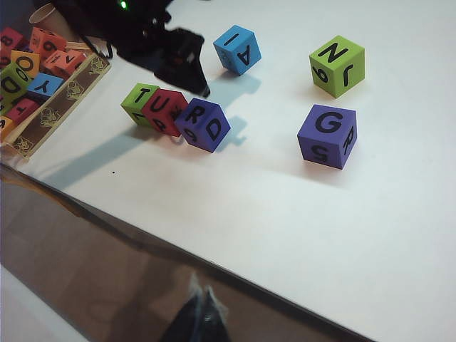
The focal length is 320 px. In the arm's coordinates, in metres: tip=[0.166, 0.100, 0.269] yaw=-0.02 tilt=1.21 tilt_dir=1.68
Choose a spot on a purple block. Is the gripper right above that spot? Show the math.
Purple block: at (326, 135)
Spot straight below the gripper: below the image
Error right in the image ≈ 0.048 m
Error up in the image ≈ 0.224 m
Image right, in the arm's axes = (cos(yaw), sin(yaw)) = (cos(-0.02), sin(-0.02)) = (1.000, -0.020)
Image up, in the arm's axes = (-sin(yaw), cos(yaw)) = (0.020, 1.000)
Move = error right * image right + error up * image up = 0.048 * (1.000, -0.020) + 0.224 * (0.020, 1.000) = (0.052, 0.223) m
Target = tip + move = (0.166, 0.100) + (0.052, 0.223) = (0.218, 0.323) m
Length of the move = sqrt(0.052^2 + 0.223^2) = 0.229 m
Lined up (within 0.02 m)? 0.229 >= 0.02, so no
